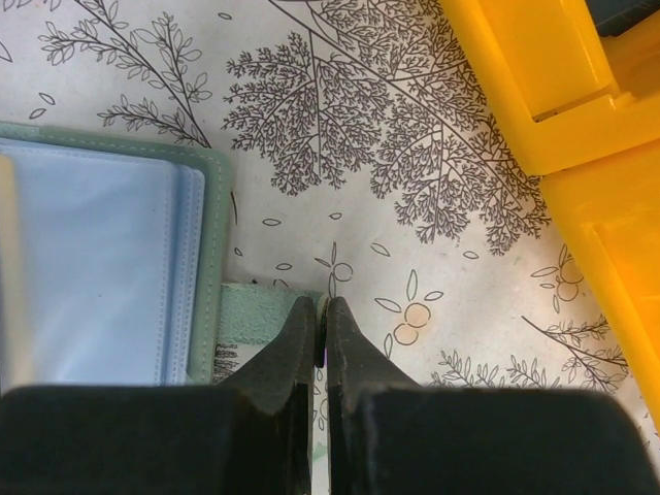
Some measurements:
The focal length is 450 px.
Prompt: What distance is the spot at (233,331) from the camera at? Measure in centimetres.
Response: 15.0 centimetres

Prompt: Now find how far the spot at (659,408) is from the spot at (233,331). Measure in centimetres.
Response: 14.0 centimetres

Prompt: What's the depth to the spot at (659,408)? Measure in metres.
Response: 0.142 metres

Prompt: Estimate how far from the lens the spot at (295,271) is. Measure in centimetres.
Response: 15.1 centimetres

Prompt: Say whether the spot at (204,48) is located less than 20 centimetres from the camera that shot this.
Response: yes

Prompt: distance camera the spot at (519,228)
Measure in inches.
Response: 6.3 inches

